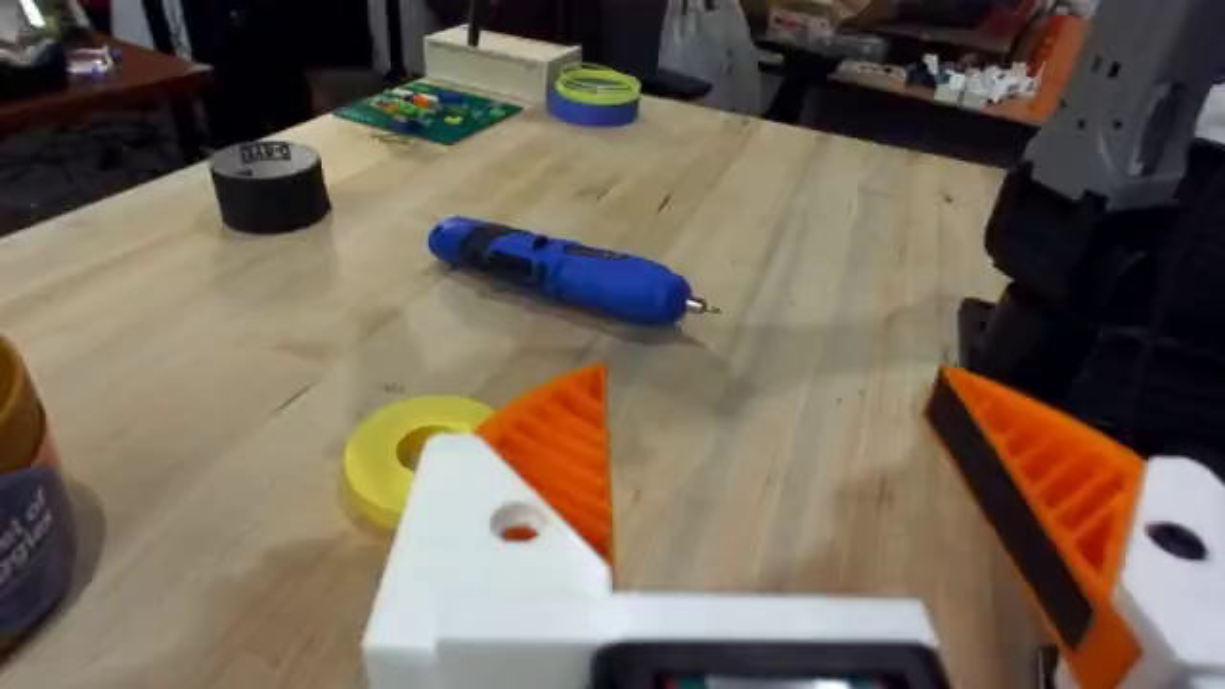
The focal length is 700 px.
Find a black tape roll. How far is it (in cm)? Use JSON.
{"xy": [270, 188], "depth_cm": 55.1}
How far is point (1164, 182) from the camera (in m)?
0.338
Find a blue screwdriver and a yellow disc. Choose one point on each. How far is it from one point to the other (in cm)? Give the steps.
Blue screwdriver: at (609, 284), depth ≈ 48.8 cm
Yellow disc: at (393, 431), depth ≈ 37.6 cm
Gap in the image plane ≈ 14.8 cm
Depth gap = 48.8 − 37.6 = 11.2 cm
Straight-line distance = √(gap in the image plane² + depth gap²) = √(14.8² + 11.2²) = 18.6 cm
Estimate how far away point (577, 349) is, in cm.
48.0
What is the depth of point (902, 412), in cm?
45.5
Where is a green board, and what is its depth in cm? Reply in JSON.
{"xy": [466, 113], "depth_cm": 83.4}
